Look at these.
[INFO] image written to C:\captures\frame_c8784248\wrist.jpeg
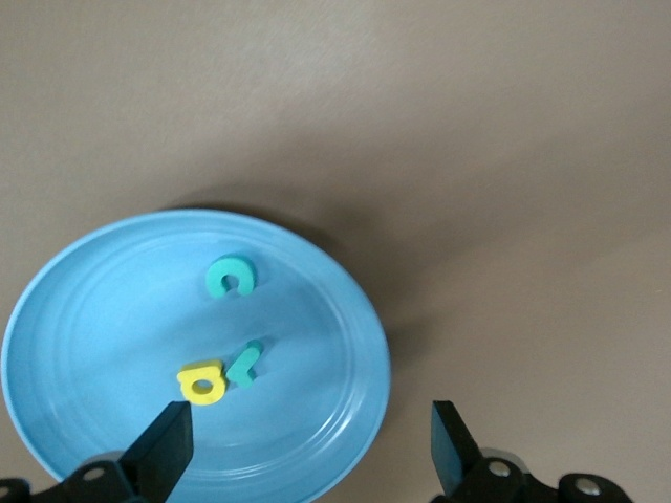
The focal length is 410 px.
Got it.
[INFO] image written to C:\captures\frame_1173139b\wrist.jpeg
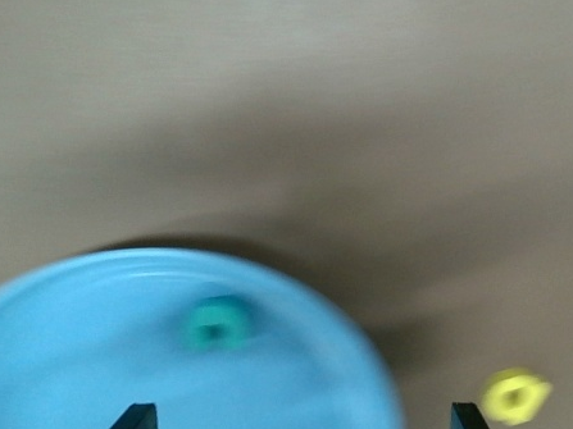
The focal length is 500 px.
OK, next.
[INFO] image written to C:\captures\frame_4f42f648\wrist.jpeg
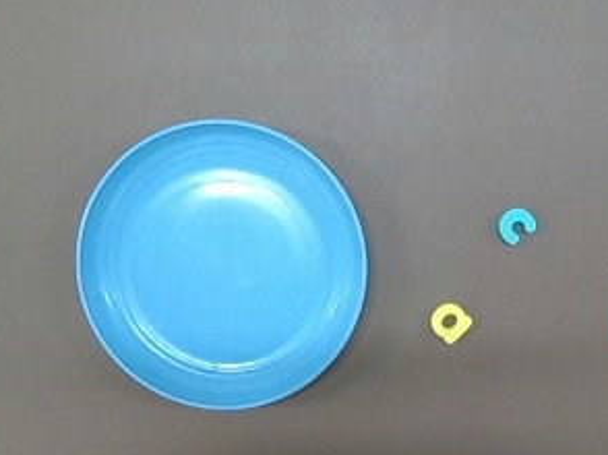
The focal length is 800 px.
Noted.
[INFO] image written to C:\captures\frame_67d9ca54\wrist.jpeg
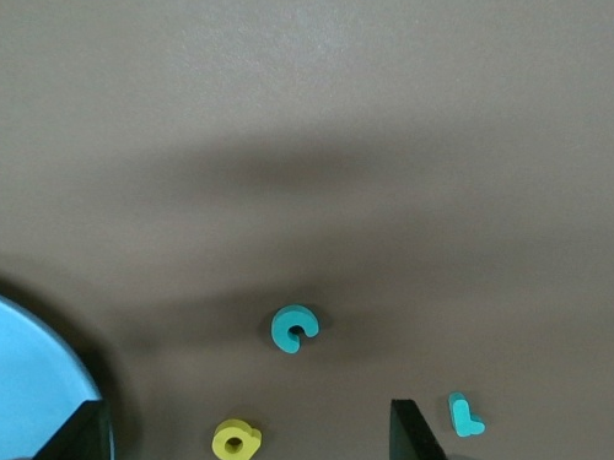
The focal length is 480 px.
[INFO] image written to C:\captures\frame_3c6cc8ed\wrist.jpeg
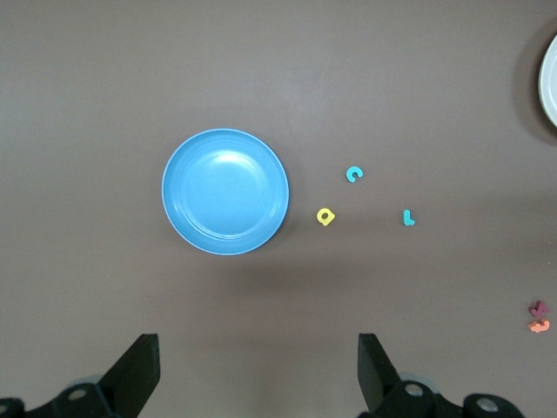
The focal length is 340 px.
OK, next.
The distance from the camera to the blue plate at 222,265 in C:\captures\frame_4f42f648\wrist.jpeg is 56.3 cm.
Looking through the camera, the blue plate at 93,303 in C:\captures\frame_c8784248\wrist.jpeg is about 21.0 cm away.
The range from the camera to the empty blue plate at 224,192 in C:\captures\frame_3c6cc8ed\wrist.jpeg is 54.0 cm.
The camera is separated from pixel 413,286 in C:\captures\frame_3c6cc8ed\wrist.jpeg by 56.6 cm.
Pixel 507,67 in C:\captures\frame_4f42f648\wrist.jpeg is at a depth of 54.6 cm.
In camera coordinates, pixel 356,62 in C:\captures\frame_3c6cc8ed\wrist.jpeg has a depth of 50.5 cm.
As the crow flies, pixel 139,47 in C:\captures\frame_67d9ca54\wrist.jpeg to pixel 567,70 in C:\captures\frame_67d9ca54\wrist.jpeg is 20.7 cm.
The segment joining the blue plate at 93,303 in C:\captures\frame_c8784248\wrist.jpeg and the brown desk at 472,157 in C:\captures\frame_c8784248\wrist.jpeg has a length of 21.3 cm.
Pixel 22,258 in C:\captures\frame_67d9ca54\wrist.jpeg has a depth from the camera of 24.5 cm.
